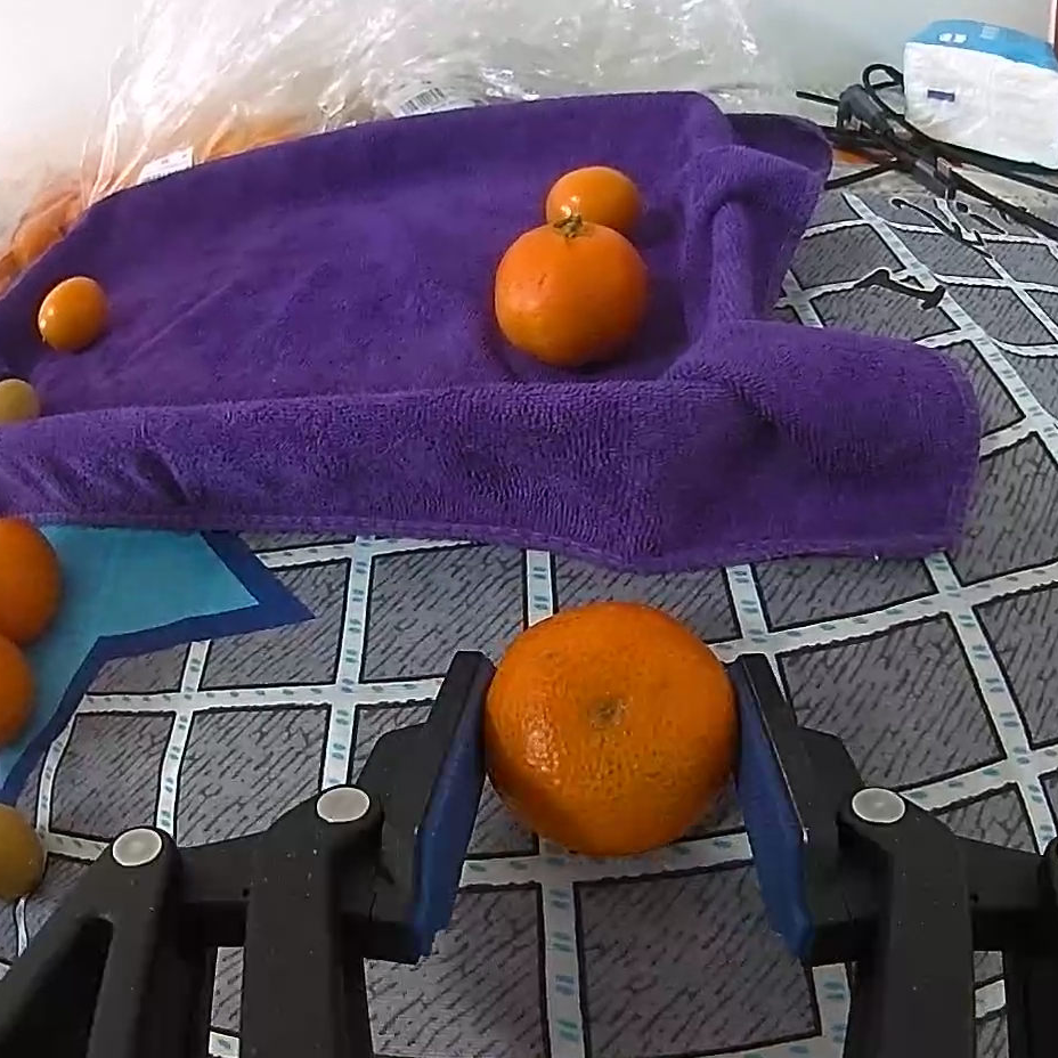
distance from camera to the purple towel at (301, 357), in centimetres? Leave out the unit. 21.0
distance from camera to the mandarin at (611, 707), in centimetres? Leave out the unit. 9.6
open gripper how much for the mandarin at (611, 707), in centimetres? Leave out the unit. 3.7
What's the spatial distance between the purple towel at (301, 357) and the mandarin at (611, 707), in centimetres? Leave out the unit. 16.9
